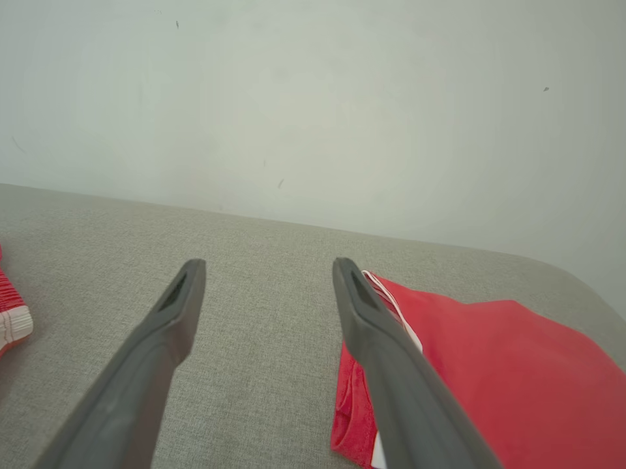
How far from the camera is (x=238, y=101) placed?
52.1 centimetres

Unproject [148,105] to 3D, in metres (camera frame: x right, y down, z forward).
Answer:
(-0.292, -0.230, 0.532)

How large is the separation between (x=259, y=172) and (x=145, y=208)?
0.217 metres

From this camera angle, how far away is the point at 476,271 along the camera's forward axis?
1.279 feet

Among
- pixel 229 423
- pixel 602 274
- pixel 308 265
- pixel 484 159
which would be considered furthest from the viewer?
pixel 602 274

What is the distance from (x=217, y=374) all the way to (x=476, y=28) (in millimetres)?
539

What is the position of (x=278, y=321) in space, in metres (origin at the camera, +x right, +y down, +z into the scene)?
(-0.029, 0.071, 0.260)

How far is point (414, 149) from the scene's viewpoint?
53.9cm

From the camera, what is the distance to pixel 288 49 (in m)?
0.481

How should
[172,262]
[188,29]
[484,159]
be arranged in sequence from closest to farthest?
[172,262]
[188,29]
[484,159]

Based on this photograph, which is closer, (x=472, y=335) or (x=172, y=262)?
(x=472, y=335)

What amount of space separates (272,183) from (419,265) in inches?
12.34

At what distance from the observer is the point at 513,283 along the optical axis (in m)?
0.382

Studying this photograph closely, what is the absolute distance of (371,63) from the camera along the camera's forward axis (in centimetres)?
48.4

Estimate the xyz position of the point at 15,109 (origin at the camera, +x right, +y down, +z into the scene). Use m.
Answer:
(-0.586, -0.248, 0.551)

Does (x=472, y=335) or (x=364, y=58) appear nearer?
(x=472, y=335)

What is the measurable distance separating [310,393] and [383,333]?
0.157m

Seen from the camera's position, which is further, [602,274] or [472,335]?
[602,274]

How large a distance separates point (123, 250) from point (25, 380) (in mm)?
150

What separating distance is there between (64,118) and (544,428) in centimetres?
78.5

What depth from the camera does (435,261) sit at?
39.6 cm

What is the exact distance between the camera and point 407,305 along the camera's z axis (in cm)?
27.0

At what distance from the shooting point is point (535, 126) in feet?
1.674
